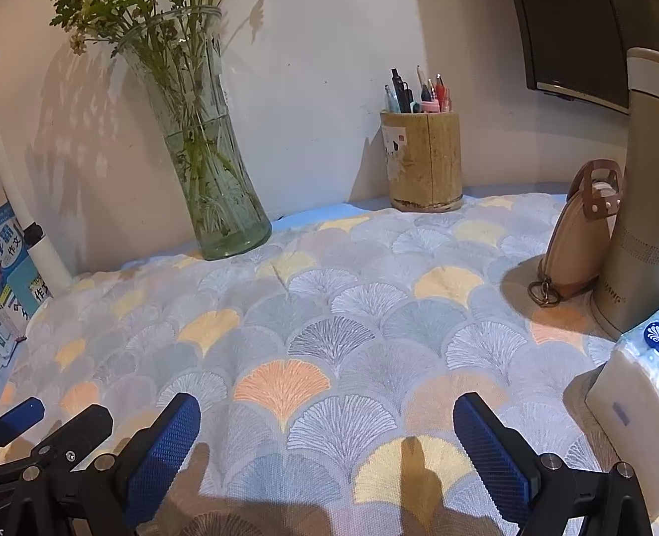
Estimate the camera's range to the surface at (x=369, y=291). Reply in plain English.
The surface at (x=369, y=291) sits about 23.6 cm away.

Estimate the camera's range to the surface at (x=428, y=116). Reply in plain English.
The surface at (x=428, y=116) sits about 27.8 cm away.

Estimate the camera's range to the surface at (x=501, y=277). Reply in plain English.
The surface at (x=501, y=277) sits about 21.9 cm away.

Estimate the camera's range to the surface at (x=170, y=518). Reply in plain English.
The surface at (x=170, y=518) sits about 10.4 cm away.

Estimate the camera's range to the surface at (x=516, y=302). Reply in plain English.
The surface at (x=516, y=302) sits about 19.4 cm away.

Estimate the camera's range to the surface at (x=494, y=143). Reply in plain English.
The surface at (x=494, y=143) sits about 38.2 cm away.

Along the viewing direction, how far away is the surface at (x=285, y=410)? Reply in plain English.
Around 15.9 cm.

